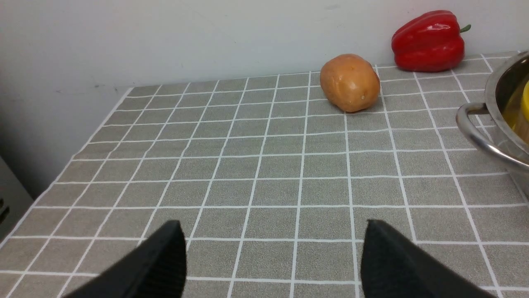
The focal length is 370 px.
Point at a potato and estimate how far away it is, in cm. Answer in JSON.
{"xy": [349, 82], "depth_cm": 42.6}
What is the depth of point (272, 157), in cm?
40.4
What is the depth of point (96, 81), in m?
0.620
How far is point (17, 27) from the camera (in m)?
0.569
